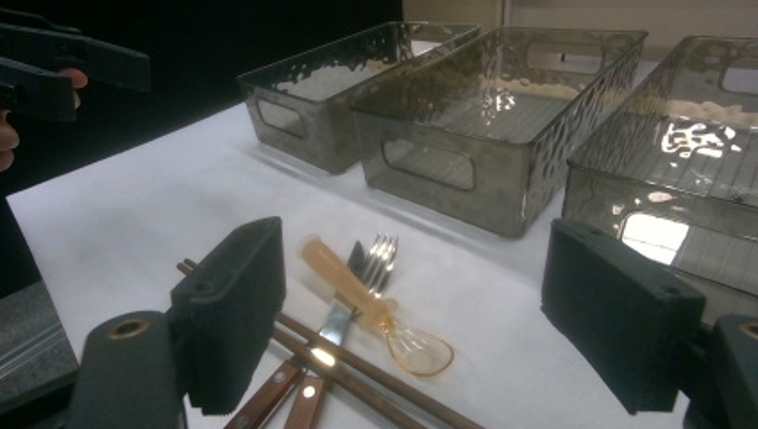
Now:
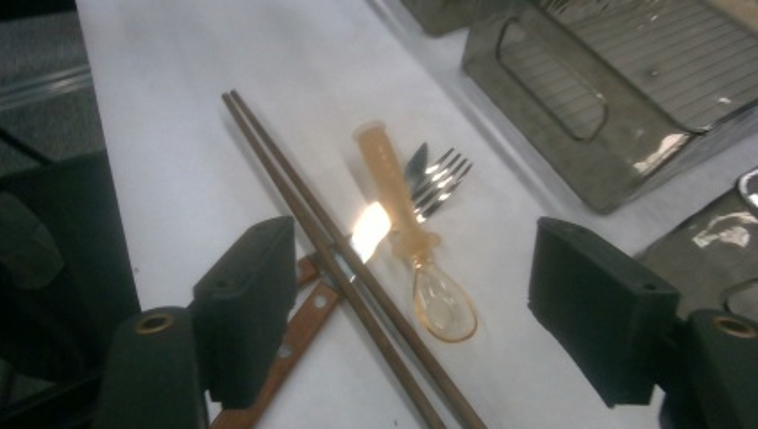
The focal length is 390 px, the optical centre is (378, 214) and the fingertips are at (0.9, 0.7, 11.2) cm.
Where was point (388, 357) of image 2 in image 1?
[387, 413]
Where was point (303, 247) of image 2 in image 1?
[279, 358]
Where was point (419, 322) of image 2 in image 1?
[404, 373]
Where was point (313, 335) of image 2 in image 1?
[312, 425]
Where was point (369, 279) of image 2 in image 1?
[348, 357]
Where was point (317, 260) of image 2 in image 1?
[296, 360]
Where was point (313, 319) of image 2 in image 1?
[307, 410]
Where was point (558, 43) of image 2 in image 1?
[420, 134]
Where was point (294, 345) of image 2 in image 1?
out of view
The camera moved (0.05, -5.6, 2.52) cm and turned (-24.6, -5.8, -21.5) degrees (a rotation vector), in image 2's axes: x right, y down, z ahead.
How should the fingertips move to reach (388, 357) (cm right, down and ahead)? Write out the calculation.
Match in image 1: (387, 413)
Lens distortion: small
Corrected for the turn = (387, 413) rotated by (24.6, 5.8, 21.5) degrees = (387, 232)
Disparity in y = 232 - 357 = -125 px
Pixels from centre = 232 - 214 = 18 px
Depth = (focal length * move down - pixels from centre * move ahead) / disparity = (390 * (-5.6) - 18 * 2.52) / (-125) = (-2184 - 45.36) / (-125) = -2229.36 / (-125) = 17.8 cm
Right of the camera = (x - centre x) * depth / focal length = (388 - 378) * 17.8 / 390 = 0.5 cm
Down from the camera = (y - centre y) * depth / focal length = (357 - 214) * 17.8 / 390 = 6.5 cm
Offset = (right, down, depth) - fingertips = (0.5, 6.5, 17.8) - (0.9, 0.7, 11.2) = (-0.4, 5.8, 6.6) cm
Between the fingers? no
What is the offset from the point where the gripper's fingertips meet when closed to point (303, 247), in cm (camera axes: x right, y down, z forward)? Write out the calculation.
Match in image 1: (279, 358)
Lens distortion: small
Corrected for the turn = (279, 358) rotated by (24.6, 5.8, 21.5) degrees = (311, 151)
Disparity in y = 151 - 247 = -96 px
Pixels from centre = 151 - 214 = -63 px
Depth = (focal length * move down - pixels from centre * move ahead) / disparity = (390 * (-5.6) - (-63) * 2.52) / (-96) = (-2184 - (-158.76)) / (-96) = -2025.24 / (-96) = 21.1 cm
Right of the camera = (x - centre x) * depth / focal length = (303 - 378) * 21.1 / 390 = -4.1 cm
Down from the camera = (y - centre y) * depth / focal length = (247 - 214) * 21.1 / 390 = 1.8 cm
Offset = (right, down, depth) - fingertips = (-4.1, 1.8, 21.1) - (0.9, 0.7, 11.2) = (-5.0, 1.1, 9.9) cm
Between the fingers? no
